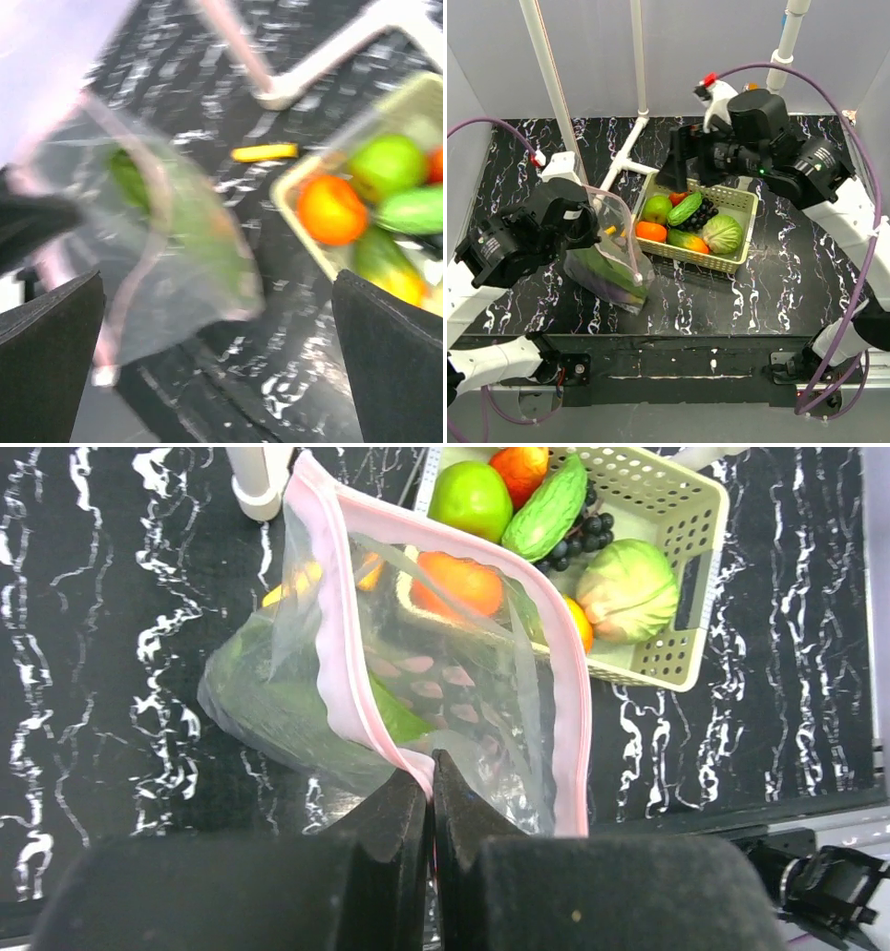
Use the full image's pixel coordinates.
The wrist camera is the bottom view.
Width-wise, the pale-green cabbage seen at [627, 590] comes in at 9 cm.
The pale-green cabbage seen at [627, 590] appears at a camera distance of 41 cm.
